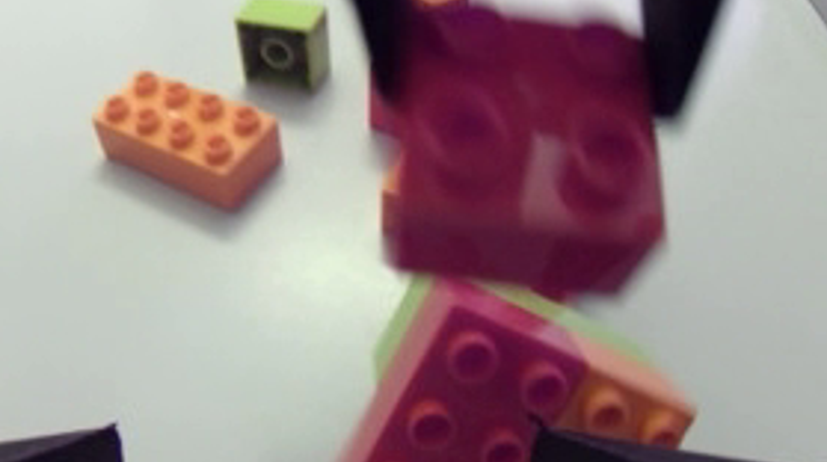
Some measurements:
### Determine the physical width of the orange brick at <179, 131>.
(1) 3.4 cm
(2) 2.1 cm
(1) 3.4 cm

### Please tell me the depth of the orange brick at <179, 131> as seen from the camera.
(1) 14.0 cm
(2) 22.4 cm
(2) 22.4 cm

